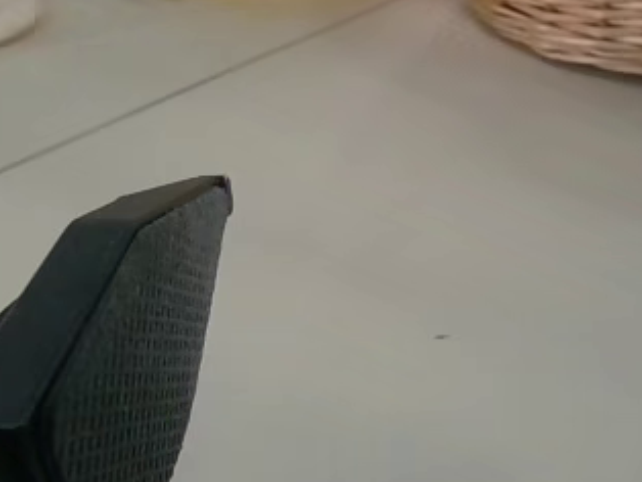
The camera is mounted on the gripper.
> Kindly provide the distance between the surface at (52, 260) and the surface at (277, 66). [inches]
13.4 in
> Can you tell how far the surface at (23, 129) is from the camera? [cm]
33.9 cm
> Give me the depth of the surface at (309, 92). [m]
0.385 m
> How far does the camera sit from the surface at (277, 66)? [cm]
40.6 cm
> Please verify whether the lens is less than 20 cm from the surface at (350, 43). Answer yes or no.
no
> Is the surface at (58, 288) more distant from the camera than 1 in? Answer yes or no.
yes
